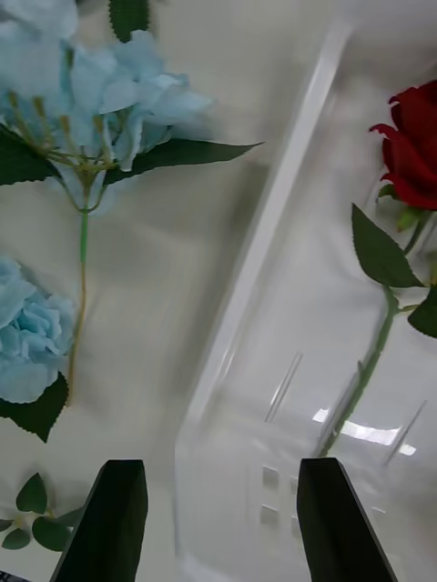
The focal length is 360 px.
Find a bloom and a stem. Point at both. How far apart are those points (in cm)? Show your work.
Bloom: at (410, 156), depth ≈ 20.4 cm
Stem: at (364, 373), depth ≈ 28.6 cm
Gap across the image ≈ 14.4 cm
Depth gap = 28.6 - 20.4 = 8.2 cm
Straight-line distance = sqrt(gap across the image^2 + depth gap^2) = sqrt(14.4^2 + 8.2^2) = 16.6 cm
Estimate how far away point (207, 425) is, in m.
0.314
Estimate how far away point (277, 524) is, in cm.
26.6
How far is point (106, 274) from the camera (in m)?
0.306
